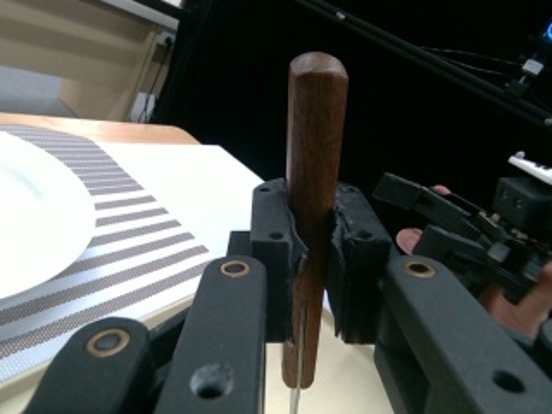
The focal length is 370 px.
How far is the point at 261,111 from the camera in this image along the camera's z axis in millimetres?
1414

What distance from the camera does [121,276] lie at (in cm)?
30.7

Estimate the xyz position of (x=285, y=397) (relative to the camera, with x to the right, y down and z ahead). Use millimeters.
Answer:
(7, 145, 283)

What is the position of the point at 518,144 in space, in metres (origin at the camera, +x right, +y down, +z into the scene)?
(0.675, -0.176, 1.055)

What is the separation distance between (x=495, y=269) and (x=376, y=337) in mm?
196

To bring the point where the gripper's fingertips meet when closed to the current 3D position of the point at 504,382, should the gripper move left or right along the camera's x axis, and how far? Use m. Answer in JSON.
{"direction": "right", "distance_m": 0.023}

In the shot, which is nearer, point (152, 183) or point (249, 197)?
point (152, 183)

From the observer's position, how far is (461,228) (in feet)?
0.99

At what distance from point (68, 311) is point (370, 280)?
0.25 metres

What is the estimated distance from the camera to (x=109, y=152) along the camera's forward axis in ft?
1.54

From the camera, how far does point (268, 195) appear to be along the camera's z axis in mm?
101

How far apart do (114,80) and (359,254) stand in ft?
6.45

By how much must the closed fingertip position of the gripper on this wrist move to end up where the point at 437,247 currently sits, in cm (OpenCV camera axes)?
(9.5, 1.9, 12.7)

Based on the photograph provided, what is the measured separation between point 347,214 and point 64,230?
25.3cm

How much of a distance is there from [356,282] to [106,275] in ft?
0.89

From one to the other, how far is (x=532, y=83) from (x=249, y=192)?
0.92 m

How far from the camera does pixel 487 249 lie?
0.26 m

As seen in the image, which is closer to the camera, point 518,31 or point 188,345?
point 188,345

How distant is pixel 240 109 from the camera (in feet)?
4.78

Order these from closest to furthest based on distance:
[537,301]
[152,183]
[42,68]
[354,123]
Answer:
1. [537,301]
2. [152,183]
3. [354,123]
4. [42,68]

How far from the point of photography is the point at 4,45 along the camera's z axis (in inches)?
52.13

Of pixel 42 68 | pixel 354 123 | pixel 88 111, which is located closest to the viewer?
pixel 354 123

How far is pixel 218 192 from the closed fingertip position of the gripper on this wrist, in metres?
0.43

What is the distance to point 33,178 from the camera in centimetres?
30.8

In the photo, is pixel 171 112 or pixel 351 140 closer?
pixel 351 140

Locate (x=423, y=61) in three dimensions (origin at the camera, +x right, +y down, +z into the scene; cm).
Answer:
(43.8, -43.4, 111.8)

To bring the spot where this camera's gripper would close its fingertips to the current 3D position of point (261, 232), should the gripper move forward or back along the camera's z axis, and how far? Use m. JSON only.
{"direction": "back", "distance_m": 0.031}
